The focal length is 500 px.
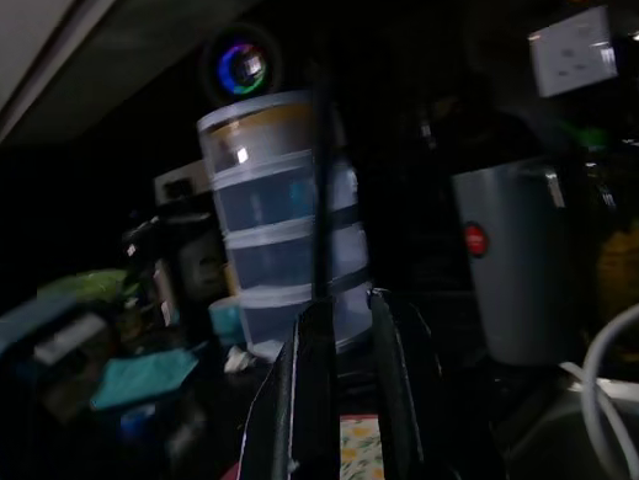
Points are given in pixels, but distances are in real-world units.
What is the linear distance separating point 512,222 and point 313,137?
12.25 inches

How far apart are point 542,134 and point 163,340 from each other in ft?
2.330

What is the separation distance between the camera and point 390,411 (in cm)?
7.4

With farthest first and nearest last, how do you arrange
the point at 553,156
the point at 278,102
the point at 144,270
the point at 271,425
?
the point at 144,270 > the point at 278,102 > the point at 553,156 > the point at 271,425

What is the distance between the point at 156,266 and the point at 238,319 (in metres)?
0.195

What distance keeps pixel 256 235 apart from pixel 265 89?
0.220 meters

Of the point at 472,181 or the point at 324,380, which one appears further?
the point at 472,181

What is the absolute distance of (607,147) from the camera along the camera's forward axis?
53.2 centimetres

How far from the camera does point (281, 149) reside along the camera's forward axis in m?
0.707

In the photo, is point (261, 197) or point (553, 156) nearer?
point (553, 156)

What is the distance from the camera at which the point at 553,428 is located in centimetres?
50.3

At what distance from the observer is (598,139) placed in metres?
0.534

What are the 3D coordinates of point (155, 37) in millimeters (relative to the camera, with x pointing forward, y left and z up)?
(877, 297, 367)

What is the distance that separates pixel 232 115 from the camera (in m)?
0.704

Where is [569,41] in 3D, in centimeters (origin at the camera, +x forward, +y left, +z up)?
(57.2, -29.1, 23.2)

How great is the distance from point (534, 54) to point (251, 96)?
0.388m

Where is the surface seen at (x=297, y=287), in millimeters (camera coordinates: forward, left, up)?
(736, 34, -69)

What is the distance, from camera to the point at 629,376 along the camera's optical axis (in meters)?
0.515

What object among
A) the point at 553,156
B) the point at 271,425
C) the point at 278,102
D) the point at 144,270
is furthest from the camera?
the point at 144,270

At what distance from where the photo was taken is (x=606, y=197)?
52.9 centimetres

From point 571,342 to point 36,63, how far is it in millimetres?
1052

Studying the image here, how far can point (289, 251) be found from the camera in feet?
2.429

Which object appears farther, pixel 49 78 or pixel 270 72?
pixel 49 78
